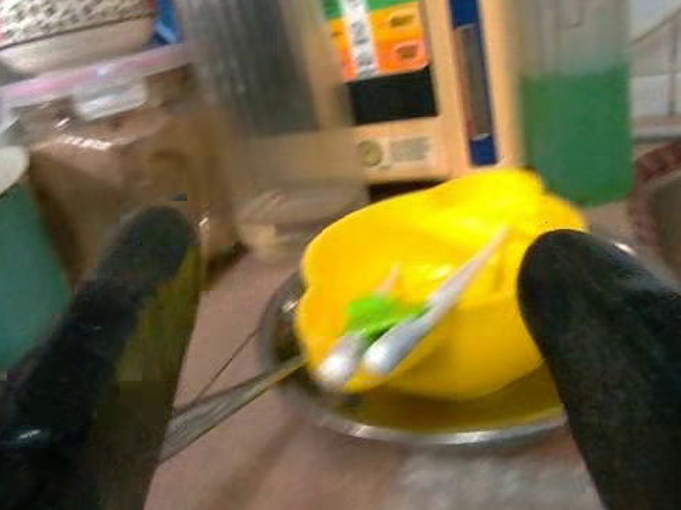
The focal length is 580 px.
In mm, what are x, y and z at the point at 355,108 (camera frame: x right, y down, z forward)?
(10, -101, 385)

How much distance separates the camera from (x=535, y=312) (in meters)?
0.099

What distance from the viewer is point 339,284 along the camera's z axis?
0.786ft

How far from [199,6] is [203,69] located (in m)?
0.034

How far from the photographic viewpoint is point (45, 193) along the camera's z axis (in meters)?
0.328

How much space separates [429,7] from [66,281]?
272 mm

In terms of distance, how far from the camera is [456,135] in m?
0.365

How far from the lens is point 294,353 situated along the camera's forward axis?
0.229m

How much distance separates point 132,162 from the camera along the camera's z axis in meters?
0.311

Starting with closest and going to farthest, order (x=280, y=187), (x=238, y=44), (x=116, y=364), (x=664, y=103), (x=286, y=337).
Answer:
(x=116, y=364), (x=286, y=337), (x=238, y=44), (x=280, y=187), (x=664, y=103)

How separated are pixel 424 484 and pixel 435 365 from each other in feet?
0.118

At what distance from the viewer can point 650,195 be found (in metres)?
0.374

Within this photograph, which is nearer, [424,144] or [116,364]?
[116,364]

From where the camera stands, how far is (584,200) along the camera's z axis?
35.1 cm

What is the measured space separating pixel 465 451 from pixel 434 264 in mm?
102

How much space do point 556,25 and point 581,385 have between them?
282 millimetres

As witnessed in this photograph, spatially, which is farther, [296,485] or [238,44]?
[238,44]

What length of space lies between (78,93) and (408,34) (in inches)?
7.74

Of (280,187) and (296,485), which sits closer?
(296,485)

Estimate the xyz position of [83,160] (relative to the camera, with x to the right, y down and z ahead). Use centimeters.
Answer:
(-14.4, -5.3, 31.2)

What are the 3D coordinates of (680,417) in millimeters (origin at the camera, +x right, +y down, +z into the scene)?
(37, 18, 64)

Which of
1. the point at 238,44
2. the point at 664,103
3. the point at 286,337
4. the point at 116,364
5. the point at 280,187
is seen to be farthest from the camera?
the point at 664,103

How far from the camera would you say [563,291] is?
0.089m
